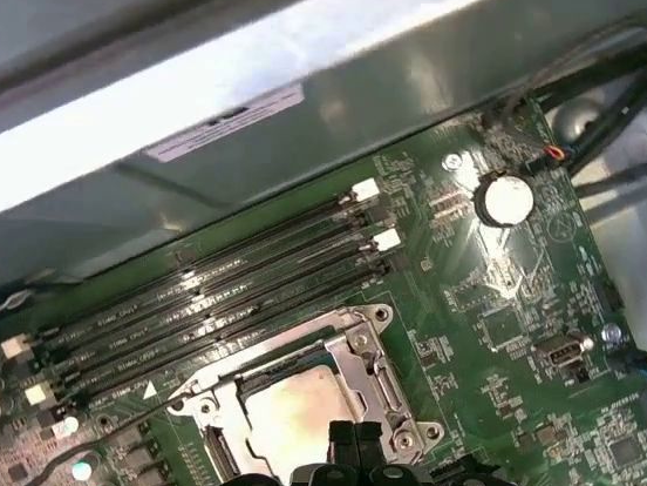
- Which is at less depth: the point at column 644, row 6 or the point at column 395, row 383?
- The point at column 644, row 6.
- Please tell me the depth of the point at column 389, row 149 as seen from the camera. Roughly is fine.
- 0.19 m.
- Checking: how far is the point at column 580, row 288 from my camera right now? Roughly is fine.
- 0.20 m.
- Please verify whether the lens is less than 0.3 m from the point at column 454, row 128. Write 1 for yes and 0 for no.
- 1
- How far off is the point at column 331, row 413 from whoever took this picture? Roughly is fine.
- 0.19 m.
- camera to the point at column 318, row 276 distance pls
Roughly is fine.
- 0.19 m.
